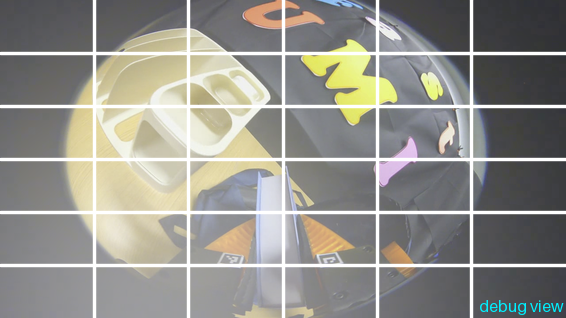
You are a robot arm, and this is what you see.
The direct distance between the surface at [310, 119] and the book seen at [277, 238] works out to 456 mm.
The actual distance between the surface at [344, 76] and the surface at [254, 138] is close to 441 mm.
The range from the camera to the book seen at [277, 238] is 101 mm.
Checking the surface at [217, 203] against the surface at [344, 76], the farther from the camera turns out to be the surface at [344, 76].
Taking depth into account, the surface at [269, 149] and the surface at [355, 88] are 434 mm apart.
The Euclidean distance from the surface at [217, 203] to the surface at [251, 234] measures 119 mm.
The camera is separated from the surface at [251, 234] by 103 mm.
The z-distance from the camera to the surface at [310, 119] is 474 mm.
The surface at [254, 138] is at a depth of 524 mm.
